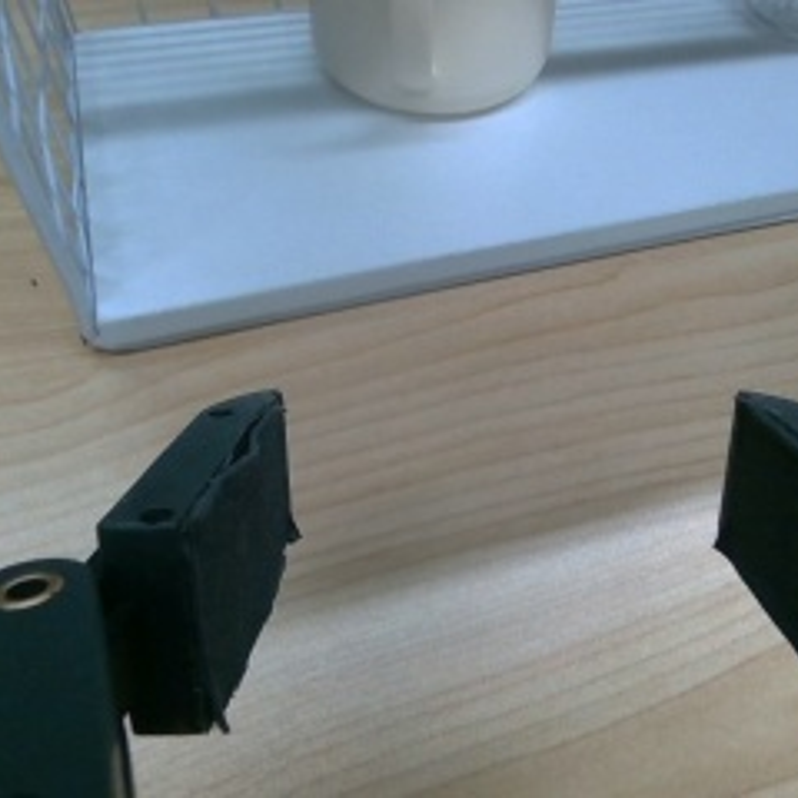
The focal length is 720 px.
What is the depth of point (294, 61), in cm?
26.1
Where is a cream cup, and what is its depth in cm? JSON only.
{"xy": [430, 51], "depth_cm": 22.4}
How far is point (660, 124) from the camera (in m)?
0.252
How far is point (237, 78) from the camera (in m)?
0.253
